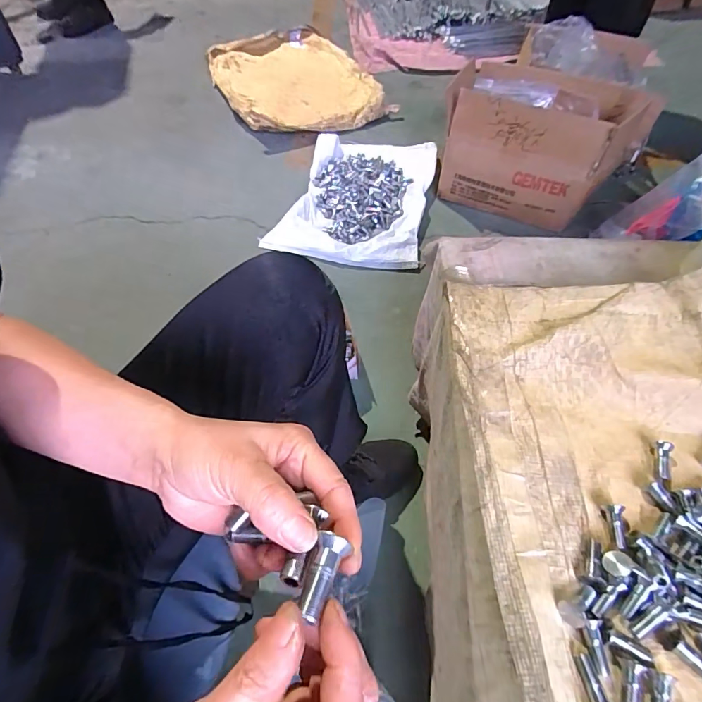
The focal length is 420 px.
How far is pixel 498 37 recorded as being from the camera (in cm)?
188.8

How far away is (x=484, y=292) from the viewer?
515mm

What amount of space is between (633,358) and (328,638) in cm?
42.3

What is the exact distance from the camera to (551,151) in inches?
37.56

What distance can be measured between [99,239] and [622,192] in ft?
4.736

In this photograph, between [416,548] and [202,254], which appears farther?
[202,254]

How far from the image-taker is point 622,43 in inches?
45.50

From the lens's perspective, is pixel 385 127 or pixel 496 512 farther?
pixel 385 127

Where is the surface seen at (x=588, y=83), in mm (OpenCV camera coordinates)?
(582, -655, 1027)

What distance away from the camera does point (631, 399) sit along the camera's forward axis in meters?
0.435

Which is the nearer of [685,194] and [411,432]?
[411,432]

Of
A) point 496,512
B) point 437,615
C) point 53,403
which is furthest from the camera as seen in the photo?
point 437,615

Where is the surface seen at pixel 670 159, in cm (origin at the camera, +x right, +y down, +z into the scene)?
(99.5, -59.6, 130.7)

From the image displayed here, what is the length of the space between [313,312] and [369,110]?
1338 mm

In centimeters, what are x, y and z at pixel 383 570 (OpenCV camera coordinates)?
(5.0, 33.9, 64.9)

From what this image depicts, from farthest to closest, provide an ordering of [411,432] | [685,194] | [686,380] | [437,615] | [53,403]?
[685,194]
[411,432]
[437,615]
[686,380]
[53,403]

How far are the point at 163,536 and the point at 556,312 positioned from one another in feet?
1.554

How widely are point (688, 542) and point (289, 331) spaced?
0.390 m

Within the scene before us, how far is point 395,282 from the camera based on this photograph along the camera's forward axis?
974 mm

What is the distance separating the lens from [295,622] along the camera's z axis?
16.4 centimetres

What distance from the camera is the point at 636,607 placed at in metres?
0.328

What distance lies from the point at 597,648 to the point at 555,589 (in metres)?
0.043

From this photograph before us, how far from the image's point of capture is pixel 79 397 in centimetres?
25.6
